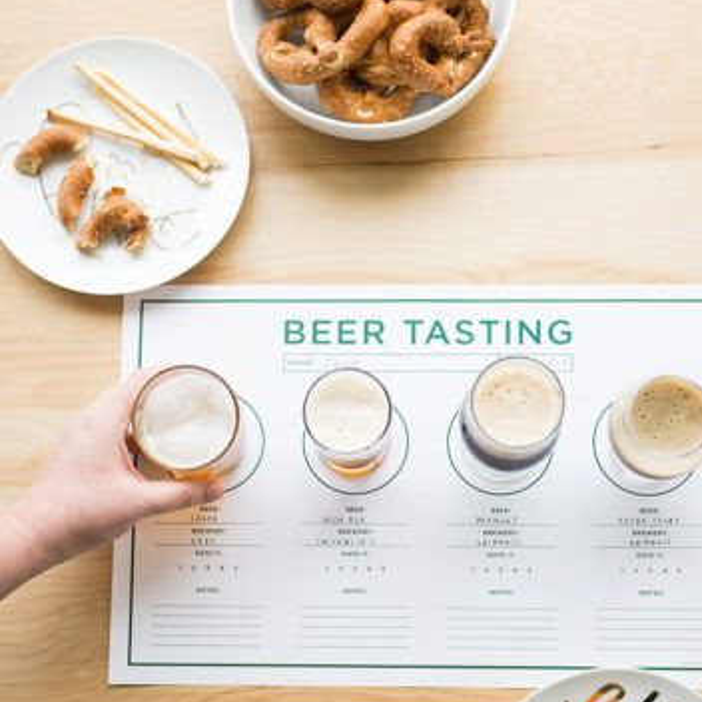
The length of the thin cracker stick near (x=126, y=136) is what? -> 109 millimeters
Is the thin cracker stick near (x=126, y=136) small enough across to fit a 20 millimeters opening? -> Yes
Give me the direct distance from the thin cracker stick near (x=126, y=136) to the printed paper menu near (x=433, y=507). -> 331 millimeters
